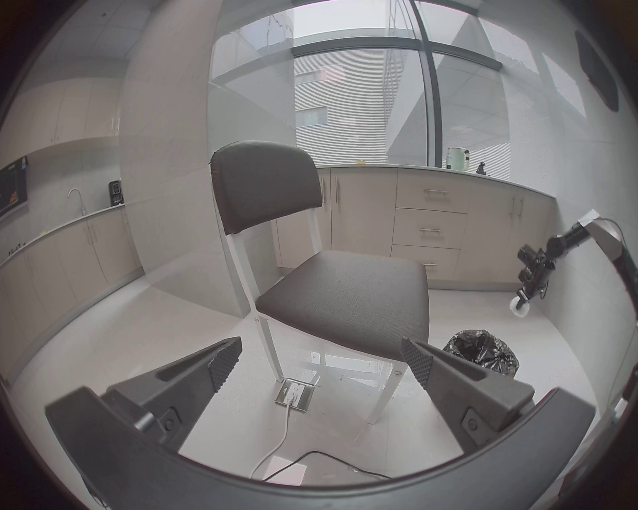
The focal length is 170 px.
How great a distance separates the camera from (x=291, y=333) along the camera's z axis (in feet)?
2.695

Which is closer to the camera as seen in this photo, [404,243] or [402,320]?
[402,320]

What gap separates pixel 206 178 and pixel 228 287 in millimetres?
524

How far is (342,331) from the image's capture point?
0.955ft

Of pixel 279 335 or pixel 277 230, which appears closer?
pixel 279 335

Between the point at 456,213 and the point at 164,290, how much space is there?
7.012 feet

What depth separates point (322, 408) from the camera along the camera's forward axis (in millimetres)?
475

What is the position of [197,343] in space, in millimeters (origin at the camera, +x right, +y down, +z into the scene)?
(-613, 444, 705)

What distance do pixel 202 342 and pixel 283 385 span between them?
1.601 feet

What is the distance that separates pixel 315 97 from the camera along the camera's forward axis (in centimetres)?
117.1

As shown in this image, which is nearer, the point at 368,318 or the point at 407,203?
the point at 368,318

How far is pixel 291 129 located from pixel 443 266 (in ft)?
4.863

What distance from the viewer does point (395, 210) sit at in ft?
2.981

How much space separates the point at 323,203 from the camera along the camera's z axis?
100.2 cm

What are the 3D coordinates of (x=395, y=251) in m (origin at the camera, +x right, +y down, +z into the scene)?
(0.472, -0.028, 1.003)

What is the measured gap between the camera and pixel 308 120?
4.225 feet

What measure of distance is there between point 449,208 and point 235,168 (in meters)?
1.049

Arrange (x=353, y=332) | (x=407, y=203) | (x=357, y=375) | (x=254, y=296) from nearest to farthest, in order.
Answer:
(x=353, y=332)
(x=254, y=296)
(x=357, y=375)
(x=407, y=203)

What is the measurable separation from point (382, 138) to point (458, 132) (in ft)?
2.005

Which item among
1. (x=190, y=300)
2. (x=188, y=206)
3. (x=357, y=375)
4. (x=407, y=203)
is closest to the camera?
(x=357, y=375)

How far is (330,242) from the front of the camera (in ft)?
3.578

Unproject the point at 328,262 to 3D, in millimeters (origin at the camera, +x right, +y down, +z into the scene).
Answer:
(32, 21, 543)

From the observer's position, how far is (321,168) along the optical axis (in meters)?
0.929
